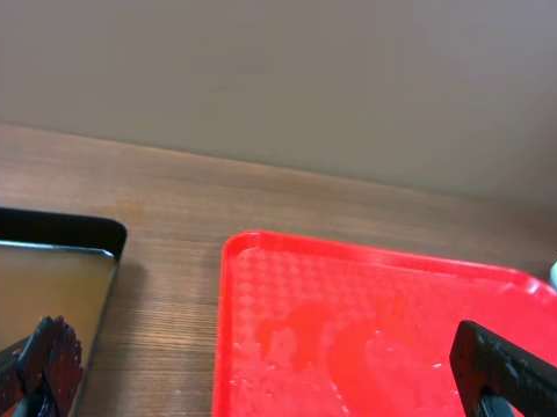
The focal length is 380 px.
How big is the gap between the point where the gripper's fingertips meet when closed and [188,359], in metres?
0.212

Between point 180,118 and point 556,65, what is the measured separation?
1.999 ft

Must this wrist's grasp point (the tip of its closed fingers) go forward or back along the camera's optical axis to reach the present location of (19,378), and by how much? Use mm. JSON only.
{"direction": "back", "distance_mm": 24}

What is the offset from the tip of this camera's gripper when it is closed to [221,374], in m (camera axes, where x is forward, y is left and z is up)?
(0.171, 0.037, -0.085)

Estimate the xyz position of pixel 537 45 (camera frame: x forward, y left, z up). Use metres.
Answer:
(0.597, -0.405, 0.255)

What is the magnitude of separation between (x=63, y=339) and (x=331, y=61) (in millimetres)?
556

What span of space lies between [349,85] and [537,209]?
0.485m

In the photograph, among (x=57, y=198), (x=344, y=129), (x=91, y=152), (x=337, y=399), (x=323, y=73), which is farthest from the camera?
(x=344, y=129)

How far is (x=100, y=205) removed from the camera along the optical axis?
0.422 m

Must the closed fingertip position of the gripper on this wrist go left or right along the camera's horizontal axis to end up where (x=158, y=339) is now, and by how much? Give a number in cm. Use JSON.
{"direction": "left", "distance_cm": 9.0}

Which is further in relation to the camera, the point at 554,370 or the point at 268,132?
the point at 268,132

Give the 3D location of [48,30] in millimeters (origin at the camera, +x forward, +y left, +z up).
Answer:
(492, 310, 240)

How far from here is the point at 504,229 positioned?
0.635 meters

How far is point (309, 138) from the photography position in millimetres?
627

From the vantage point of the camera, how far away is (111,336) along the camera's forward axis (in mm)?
281

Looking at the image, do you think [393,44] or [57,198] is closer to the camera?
[57,198]

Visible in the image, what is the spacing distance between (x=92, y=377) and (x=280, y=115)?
455 millimetres

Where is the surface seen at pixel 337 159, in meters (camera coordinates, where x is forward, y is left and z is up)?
(0.654, -0.100, 0.085)

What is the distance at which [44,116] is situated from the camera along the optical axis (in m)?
0.548

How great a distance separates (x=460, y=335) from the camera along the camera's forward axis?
0.094 metres

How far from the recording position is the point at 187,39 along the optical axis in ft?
1.717

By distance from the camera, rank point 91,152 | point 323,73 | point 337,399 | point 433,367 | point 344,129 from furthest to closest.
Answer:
point 344,129 > point 323,73 > point 91,152 > point 433,367 > point 337,399

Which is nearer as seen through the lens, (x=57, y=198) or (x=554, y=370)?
(x=554, y=370)

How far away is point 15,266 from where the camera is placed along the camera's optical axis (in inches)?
12.08

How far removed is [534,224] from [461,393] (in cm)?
73.3

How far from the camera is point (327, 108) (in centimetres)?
60.4

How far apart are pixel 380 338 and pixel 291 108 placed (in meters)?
0.380
